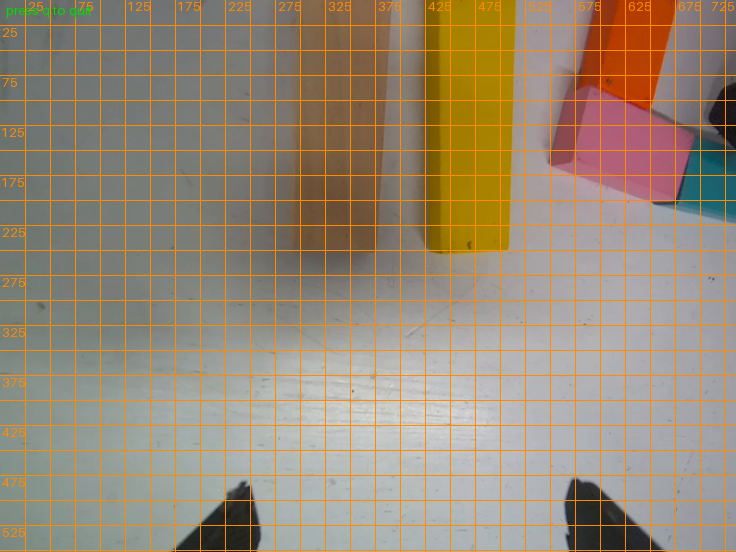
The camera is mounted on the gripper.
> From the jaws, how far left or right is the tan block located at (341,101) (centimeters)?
2.5 centimetres to the left.
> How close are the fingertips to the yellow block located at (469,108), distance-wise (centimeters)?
11.8 centimetres.
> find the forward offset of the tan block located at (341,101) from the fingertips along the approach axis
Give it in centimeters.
7.2 centimetres.
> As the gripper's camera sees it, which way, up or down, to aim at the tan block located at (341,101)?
Up.
